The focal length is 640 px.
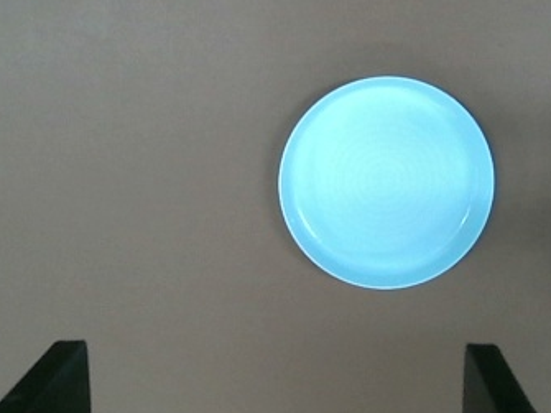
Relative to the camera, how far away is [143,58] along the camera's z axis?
22.00 inches

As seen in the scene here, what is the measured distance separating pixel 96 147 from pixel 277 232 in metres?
0.179

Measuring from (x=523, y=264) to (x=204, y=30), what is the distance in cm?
35.5

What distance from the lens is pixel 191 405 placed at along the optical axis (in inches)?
24.51

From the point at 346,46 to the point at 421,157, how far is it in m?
0.118

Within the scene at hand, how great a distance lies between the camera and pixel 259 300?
0.597 m

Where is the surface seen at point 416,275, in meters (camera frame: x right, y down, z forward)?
(0.126, 0.060, 0.568)

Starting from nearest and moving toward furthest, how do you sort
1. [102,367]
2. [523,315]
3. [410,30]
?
[410,30] → [523,315] → [102,367]

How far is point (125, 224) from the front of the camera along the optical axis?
1.938 ft

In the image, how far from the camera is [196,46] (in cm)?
55.3

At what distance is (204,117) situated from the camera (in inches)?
22.28

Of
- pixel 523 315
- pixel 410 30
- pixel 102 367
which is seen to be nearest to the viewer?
pixel 410 30

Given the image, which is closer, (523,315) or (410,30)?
(410,30)

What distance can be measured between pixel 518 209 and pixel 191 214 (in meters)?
0.295

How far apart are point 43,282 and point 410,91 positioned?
1.229ft

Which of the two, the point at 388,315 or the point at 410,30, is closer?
the point at 410,30

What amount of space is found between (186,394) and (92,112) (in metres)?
0.274

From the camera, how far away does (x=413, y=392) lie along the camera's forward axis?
0.606 m

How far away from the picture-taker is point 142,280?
0.601m

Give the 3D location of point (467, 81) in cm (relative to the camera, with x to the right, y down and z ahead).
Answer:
(16.9, -11.0, 54.3)

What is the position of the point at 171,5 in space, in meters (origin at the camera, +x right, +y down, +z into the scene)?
(-0.090, -0.175, 0.547)

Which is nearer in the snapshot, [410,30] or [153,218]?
[410,30]

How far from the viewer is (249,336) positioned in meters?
0.605
